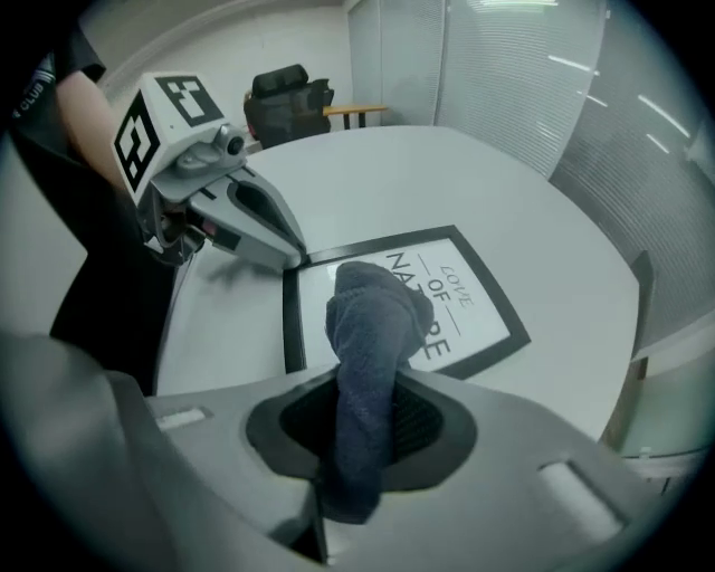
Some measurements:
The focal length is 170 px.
How far is the spot at pixel (248,310) from where the picture was taken, in m?
0.155 m.
How far is the spot at pixel (423,165) from where the picture was taken, in m?
0.317 m.
How far is the spot at pixel (399,345) from where the picture was taken, in m?
0.096 m.
How far is the spot at pixel (493,307) from where the picture was taken, in m?
0.144 m.
How far is the spot at pixel (351,331) from where the picture was taken, in m?
0.099 m.
How far is the spot at pixel (298,267) from where the picture was taken, in m?
0.178 m.
If I'm looking through this camera, how far away is the spot at pixel (464,375), in m?
0.116 m.
The spot at pixel (298,267) and the spot at pixel (399,345): distance, in m?
0.133 m.
